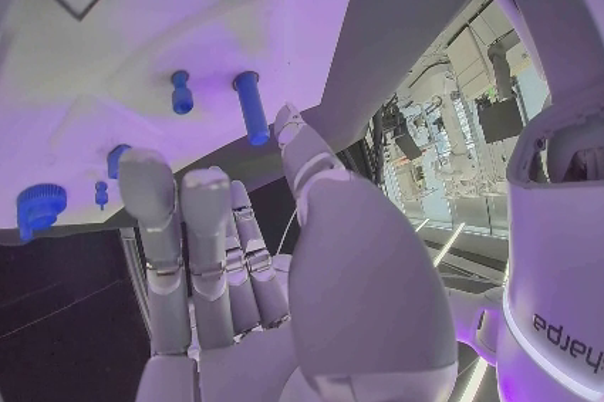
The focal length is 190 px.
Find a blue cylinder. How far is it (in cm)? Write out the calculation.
Pixel: (246, 84)
Endpoints: (244, 73), (258, 145)
Apparent span = sqrt((258 - 244)^2 + (145 - 73)^2) = 73 px
Physical span: about 4.7 cm
Depth = focal length * physical span / apparent span = 190 * 4.7 / 73 = 12.2 cm
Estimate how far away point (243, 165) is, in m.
0.351
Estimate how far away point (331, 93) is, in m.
0.230
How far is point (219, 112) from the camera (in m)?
0.159
